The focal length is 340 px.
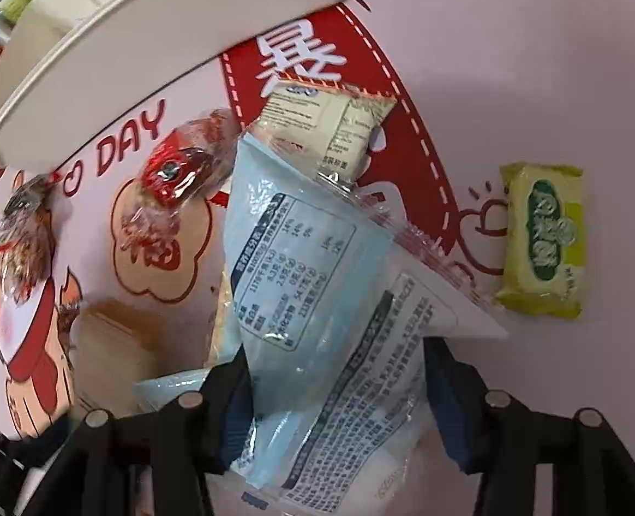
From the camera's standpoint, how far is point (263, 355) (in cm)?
9.7

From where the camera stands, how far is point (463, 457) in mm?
62

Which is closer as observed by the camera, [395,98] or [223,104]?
[395,98]

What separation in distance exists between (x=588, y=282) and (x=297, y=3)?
0.239 metres

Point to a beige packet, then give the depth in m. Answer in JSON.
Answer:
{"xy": [325, 117], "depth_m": 0.150}

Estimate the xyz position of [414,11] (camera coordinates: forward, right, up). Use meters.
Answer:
(0.165, 0.059, 0.159)

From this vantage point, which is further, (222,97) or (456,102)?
(222,97)

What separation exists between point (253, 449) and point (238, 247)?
0.068 m

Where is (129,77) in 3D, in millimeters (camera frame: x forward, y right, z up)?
(174, -129, 119)

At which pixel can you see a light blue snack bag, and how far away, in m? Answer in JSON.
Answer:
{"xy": [319, 297], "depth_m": 0.097}

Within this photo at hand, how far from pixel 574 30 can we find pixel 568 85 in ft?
0.206

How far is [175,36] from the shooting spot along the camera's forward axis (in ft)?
0.527

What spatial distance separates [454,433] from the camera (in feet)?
0.234

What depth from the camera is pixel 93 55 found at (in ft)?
0.459

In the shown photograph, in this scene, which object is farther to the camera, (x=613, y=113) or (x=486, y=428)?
(x=613, y=113)

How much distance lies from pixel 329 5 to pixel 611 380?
28.8 cm

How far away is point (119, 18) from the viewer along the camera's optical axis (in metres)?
0.125

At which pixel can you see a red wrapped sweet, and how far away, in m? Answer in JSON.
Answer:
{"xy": [177, 172], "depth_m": 0.151}

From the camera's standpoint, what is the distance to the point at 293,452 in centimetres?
9.7

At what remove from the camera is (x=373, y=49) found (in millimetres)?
165

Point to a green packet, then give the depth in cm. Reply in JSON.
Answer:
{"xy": [543, 243], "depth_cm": 11.6}
